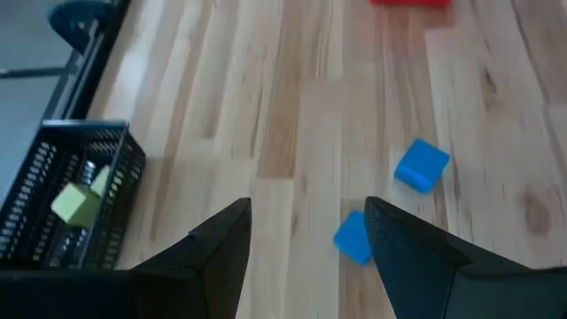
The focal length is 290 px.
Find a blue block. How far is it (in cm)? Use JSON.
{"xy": [423, 162], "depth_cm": 22.9}
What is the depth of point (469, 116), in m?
0.27
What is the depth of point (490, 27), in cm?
29.8
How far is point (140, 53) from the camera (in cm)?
39.4
